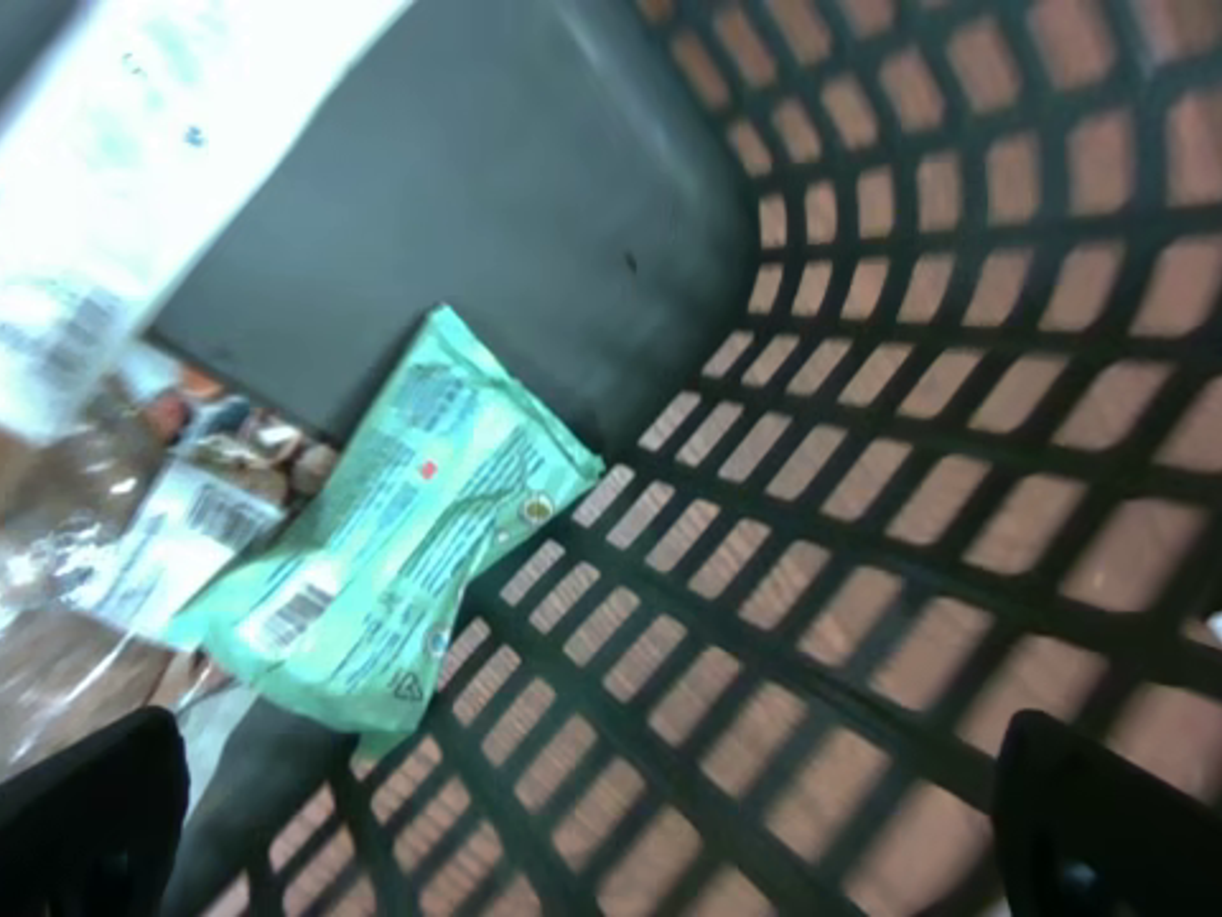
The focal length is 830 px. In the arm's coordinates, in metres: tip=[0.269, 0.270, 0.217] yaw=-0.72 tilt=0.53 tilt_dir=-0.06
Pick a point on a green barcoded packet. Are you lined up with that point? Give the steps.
Green barcoded packet: at (408, 520)
Where the gripper would land: (332, 496)
Error right in the image ≈ 0.021 m
Error up in the image ≈ -0.008 m
Image right, in the arm's axes = (cos(yaw), sin(yaw)) = (cos(-0.72), sin(-0.72)) = (0.752, -0.659)
Image up, in the arm's axes = (-sin(yaw), cos(yaw)) = (0.659, 0.752)
Move = error right · image right + error up · image up = 0.021 · (0.752, -0.659) + (-0.008) · (0.659, 0.752) = (0.011, -0.020) m
New position = tip + move = (0.269, 0.270) + (0.011, -0.020) = (0.280, 0.250) m
Distance to move = √(0.011² + (-0.020)²) = 0.023 m
Lined up (within 0.02 m)? 0.023 ≥ 0.02, so no
